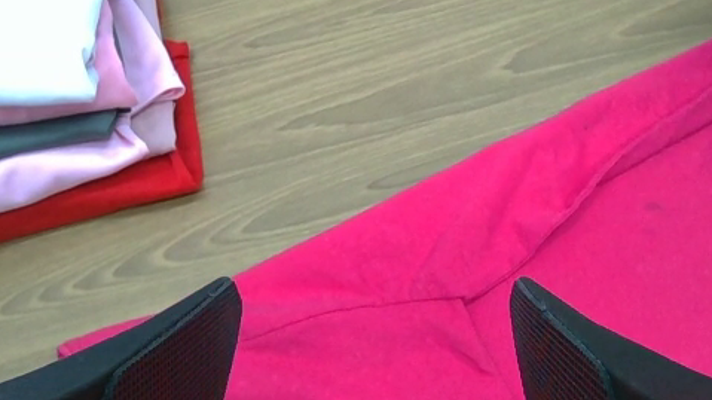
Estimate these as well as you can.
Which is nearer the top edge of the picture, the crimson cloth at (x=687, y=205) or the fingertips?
the crimson cloth at (x=687, y=205)

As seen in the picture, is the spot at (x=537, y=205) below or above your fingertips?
above

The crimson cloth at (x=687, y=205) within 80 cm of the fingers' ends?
yes

